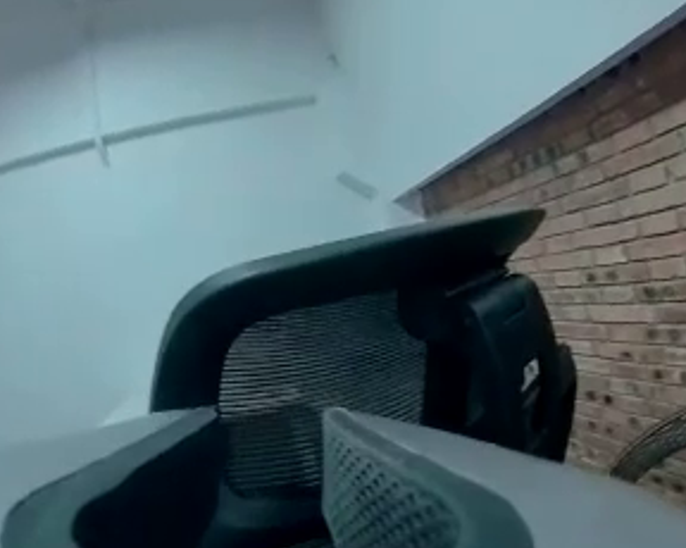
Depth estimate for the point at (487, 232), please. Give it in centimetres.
18.0 cm.
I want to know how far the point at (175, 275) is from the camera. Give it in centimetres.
170.7 cm.
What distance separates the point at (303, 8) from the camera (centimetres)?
195.3 cm.
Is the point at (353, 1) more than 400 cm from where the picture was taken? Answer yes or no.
No.
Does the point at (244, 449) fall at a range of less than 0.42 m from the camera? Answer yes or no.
Yes.
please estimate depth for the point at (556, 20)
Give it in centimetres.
76.9 cm.
